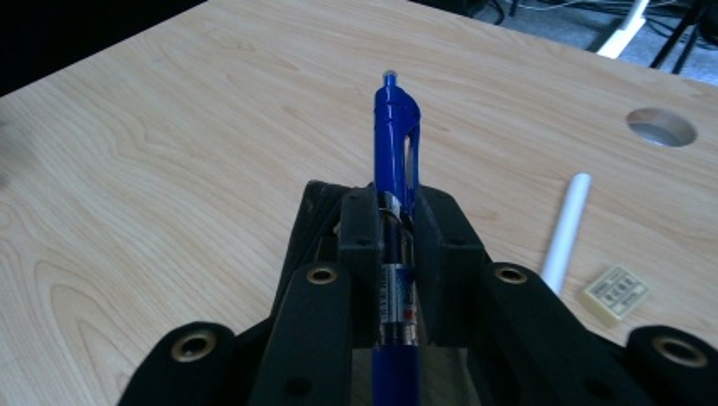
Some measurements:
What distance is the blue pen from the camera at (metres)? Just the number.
0.121
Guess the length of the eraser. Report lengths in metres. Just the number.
0.034
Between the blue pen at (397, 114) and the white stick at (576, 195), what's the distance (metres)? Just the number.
0.190
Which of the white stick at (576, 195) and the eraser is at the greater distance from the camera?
white stick
